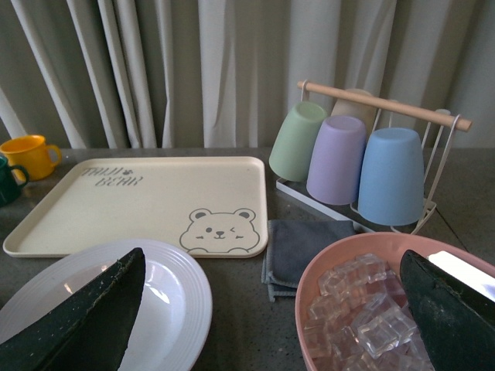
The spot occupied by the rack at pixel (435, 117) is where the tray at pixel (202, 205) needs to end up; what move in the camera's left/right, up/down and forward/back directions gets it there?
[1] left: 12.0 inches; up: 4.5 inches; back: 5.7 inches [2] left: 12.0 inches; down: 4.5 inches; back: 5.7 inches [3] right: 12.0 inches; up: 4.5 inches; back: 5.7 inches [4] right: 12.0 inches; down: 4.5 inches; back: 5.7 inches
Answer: 3
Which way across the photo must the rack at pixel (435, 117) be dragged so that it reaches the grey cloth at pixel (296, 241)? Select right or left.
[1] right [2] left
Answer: 2
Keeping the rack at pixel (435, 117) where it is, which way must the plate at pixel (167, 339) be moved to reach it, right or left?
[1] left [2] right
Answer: 2
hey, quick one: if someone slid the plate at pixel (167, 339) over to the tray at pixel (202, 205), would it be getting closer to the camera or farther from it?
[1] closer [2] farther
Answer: 2
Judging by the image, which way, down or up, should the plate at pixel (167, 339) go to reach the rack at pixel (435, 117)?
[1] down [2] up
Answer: 2
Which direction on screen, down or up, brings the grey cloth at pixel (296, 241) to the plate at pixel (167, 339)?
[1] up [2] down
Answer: 2
